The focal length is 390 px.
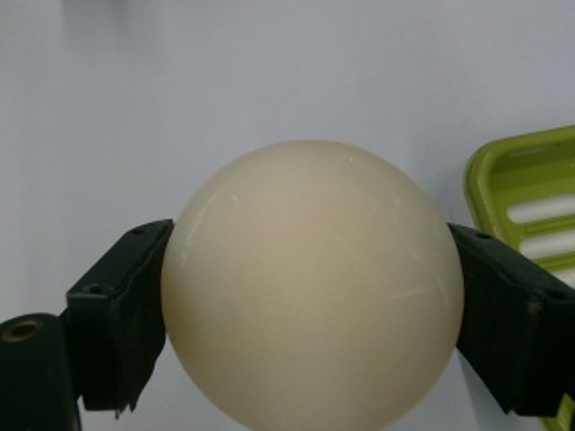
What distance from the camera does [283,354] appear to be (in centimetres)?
6.9

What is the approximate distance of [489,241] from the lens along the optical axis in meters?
0.09

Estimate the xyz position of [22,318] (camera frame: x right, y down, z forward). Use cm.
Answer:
(-4.6, 1.8, 6.4)

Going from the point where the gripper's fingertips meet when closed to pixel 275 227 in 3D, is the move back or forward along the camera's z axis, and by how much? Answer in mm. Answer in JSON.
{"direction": "back", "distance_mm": 43}

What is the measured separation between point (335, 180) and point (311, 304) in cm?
2.3

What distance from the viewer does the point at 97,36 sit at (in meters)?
0.23

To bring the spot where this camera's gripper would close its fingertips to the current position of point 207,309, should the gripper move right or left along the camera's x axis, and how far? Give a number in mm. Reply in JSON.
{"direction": "left", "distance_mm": 17}

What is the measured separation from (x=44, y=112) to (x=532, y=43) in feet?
0.92

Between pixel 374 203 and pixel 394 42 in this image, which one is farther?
pixel 394 42

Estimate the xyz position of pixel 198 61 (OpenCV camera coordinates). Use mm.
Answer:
(-52, -90, 226)

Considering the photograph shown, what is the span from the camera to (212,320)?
0.07 m

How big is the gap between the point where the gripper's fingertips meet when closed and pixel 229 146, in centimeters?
11.4

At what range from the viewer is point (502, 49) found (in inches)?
8.91

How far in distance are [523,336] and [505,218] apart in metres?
0.14

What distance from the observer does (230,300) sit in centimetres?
7.0

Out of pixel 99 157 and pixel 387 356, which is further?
pixel 99 157

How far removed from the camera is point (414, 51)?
226 mm

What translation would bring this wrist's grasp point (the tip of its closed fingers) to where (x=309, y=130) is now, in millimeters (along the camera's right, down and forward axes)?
(10, -53, 101)

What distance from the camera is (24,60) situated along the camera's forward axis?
0.743 ft

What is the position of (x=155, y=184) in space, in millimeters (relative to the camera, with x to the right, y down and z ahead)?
(-71, -17, 207)

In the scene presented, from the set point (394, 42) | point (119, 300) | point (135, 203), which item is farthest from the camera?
point (394, 42)

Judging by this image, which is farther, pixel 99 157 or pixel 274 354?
pixel 99 157

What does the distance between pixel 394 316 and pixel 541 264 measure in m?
0.15

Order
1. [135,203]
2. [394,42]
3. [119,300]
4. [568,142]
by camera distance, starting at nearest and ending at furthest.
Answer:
[119,300], [568,142], [135,203], [394,42]

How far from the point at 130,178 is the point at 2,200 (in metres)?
0.07

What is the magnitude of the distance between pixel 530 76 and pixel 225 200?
0.22 m

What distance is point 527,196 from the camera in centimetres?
19.5
